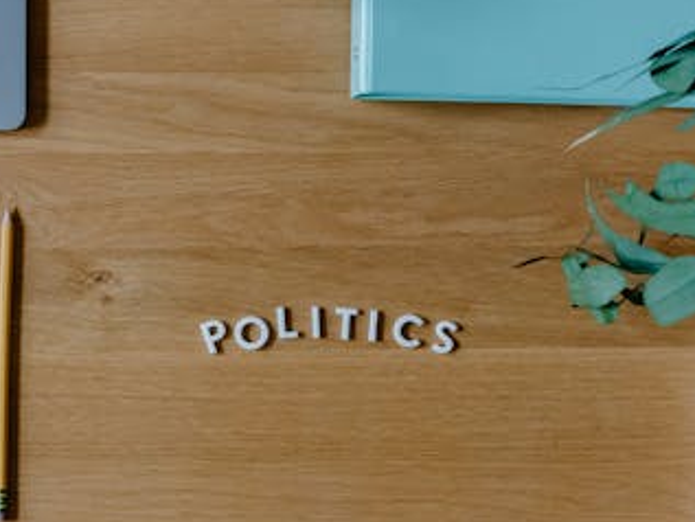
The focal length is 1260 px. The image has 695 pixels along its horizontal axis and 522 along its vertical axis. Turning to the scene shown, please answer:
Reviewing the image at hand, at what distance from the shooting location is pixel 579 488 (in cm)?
75

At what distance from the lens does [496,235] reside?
75 cm

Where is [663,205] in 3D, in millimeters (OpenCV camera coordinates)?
(134, -23, 550)

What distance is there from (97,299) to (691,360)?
35 cm

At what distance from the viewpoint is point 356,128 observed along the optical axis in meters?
0.75

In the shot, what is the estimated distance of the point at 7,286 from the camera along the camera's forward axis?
0.72m

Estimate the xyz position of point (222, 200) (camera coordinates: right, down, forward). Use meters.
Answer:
(-0.07, -0.04, 0.74)

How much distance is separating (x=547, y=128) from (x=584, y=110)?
0.02 metres

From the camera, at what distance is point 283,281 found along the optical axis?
0.74 metres

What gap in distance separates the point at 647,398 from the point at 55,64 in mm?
400

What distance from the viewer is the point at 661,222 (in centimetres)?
55

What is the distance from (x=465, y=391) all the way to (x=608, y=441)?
0.30 feet

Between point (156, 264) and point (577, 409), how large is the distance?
26cm

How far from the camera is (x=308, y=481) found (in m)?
0.74

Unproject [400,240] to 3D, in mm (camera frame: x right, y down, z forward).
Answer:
(31, -12, 748)

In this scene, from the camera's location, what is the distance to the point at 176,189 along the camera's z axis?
74 centimetres

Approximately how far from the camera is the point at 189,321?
2.41 ft

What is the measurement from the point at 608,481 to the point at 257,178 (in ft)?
0.90
